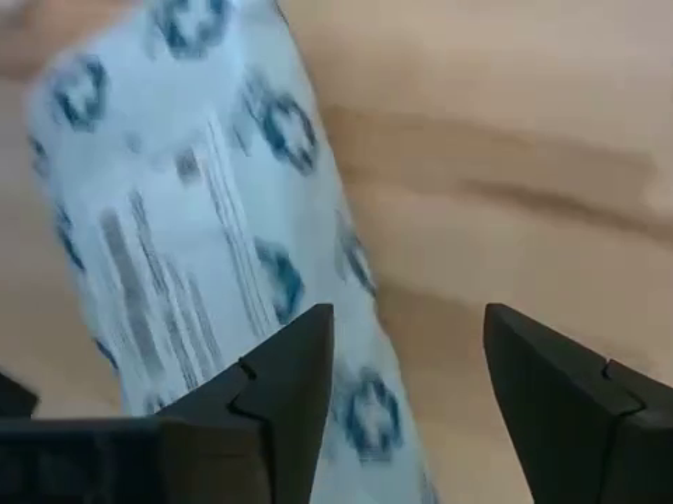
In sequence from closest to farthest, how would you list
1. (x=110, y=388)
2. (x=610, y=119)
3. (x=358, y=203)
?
1. (x=610, y=119)
2. (x=358, y=203)
3. (x=110, y=388)

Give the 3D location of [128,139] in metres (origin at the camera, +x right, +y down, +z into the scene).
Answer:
(-0.064, -0.035, 0.148)

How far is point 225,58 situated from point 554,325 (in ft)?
0.419

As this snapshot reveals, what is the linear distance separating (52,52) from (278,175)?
0.548ft

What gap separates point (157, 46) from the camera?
0.462ft

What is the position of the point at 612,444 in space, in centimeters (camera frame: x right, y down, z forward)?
(3.7, 2.6, 5.7)

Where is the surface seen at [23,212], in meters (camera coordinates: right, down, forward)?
(-0.155, -0.020, 0.240)

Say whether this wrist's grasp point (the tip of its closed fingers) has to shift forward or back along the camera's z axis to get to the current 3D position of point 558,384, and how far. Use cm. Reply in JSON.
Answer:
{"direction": "back", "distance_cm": 3.8}

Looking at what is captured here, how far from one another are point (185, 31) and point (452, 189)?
94 mm

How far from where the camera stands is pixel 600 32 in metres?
0.129

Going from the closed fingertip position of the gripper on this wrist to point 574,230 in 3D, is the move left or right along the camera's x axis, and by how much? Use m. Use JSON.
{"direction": "right", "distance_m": 0.053}

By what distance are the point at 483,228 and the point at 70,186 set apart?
138mm

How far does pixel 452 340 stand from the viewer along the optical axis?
152 millimetres

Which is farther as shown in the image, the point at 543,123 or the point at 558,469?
the point at 543,123

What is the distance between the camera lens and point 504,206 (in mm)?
143

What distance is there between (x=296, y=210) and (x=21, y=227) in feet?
0.597

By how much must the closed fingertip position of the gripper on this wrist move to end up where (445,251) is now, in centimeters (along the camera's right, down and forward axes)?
(1.7, -1.9, 4.5)

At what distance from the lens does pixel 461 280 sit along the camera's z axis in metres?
0.150

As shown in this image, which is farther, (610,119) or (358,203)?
(358,203)

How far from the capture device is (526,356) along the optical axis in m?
0.080

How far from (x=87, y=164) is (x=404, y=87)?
10.8 cm

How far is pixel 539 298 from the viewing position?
0.140m

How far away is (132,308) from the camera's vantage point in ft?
0.500

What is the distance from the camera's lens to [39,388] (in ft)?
0.798

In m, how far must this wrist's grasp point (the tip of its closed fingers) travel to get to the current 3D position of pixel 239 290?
0.056

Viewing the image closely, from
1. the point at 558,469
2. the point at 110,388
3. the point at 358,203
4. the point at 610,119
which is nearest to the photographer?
the point at 558,469
